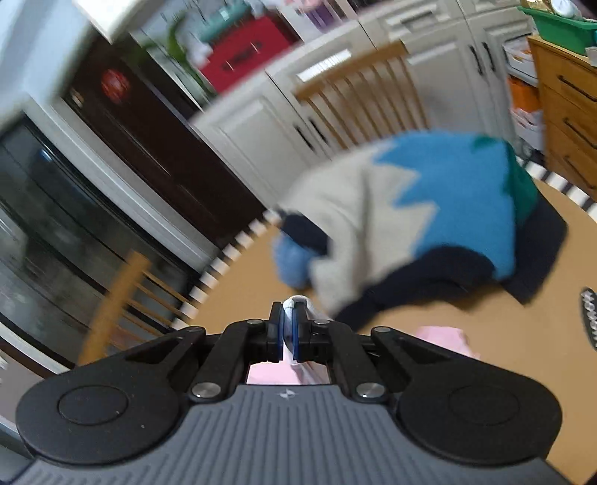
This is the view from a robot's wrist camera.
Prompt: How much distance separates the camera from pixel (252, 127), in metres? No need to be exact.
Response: 1.26 metres.

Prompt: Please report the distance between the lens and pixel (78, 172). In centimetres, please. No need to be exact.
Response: Around 186 centimetres.

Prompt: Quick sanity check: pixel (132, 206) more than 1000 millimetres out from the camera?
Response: Yep.

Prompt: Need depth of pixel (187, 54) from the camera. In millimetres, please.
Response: Somewhere near 1277 millimetres.

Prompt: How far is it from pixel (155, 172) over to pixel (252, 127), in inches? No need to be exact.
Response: The distance is about 51 inches.

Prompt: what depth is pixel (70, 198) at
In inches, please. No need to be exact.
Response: Approximately 73 inches.

